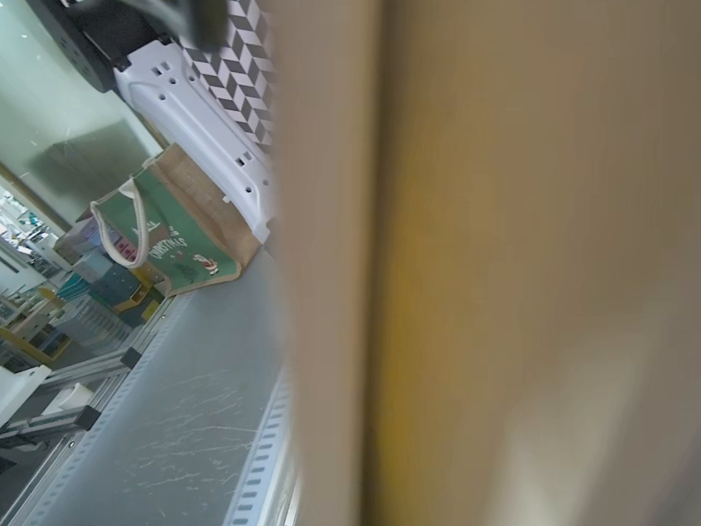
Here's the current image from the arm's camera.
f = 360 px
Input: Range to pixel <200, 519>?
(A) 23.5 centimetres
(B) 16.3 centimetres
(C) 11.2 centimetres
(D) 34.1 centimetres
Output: D
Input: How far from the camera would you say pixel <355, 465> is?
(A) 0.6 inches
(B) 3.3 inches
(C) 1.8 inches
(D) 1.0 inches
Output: B
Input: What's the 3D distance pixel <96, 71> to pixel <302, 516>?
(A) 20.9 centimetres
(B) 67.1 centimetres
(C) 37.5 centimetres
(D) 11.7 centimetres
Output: C
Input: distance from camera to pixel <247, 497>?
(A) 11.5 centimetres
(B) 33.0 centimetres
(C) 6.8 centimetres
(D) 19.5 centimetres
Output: B
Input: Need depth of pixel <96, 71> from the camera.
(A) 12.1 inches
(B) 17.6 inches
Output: A
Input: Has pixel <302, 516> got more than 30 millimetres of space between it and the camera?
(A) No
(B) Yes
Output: B
